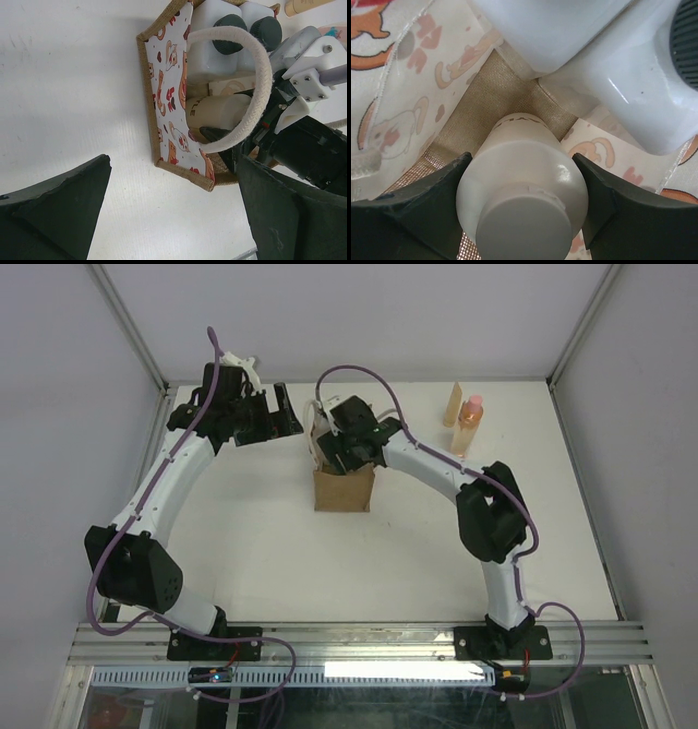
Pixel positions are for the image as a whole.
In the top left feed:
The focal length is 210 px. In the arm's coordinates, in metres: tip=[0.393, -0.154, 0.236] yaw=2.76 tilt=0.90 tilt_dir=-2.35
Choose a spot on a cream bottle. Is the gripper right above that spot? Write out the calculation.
Cream bottle: at (219, 111)
Where the gripper would land: (117, 134)
Gap right in the image ~ 0.104 m
Gap up in the image ~ 0.036 m
Image right, in the arm's axes = (cos(yaw), sin(yaw)) = (cos(2.76), sin(2.76)) = (-0.928, 0.372)
Image up, in the arm's axes = (-sin(yaw), cos(yaw)) = (-0.372, -0.928)
Move = gap right * image right + gap up * image up = 0.104 * (-0.928, 0.372) + 0.036 * (-0.372, -0.928) = (-0.110, 0.005) m
Goal = tip + move = (0.393, -0.154) + (-0.110, 0.005) = (0.283, -0.149) m
Distance to move = sqrt((-0.110)**2 + 0.005**2) = 0.110 m
Lined up (within 0.02 m)? 0.110 >= 0.02, so no
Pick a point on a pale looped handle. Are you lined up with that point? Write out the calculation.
Pale looped handle: at (261, 80)
Where the gripper would land: (117, 134)
Gap right in the image ~ 0.061 m
Gap up in the image ~ 0.056 m
Image right, in the arm's axes = (cos(yaw), sin(yaw)) = (cos(2.76), sin(2.76)) = (-0.928, 0.372)
Image up, in the arm's axes = (-sin(yaw), cos(yaw)) = (-0.372, -0.928)
Move = gap right * image right + gap up * image up = 0.061 * (-0.928, 0.372) + 0.056 * (-0.372, -0.928) = (-0.077, -0.029) m
Goal = tip + move = (0.393, -0.154) + (-0.077, -0.029) = (0.316, -0.183) m
Distance to move = sqrt((-0.077)**2 + (-0.029)**2) = 0.082 m
Lined up (within 0.02 m)? 0.082 >= 0.02, so no
